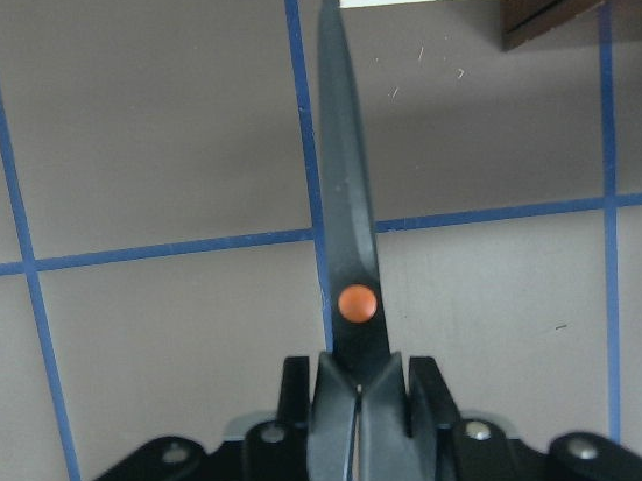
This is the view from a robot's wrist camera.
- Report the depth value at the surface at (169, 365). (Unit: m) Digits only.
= 0.450
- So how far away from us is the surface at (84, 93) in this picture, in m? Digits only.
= 0.418
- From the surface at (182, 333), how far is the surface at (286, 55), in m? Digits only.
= 0.239
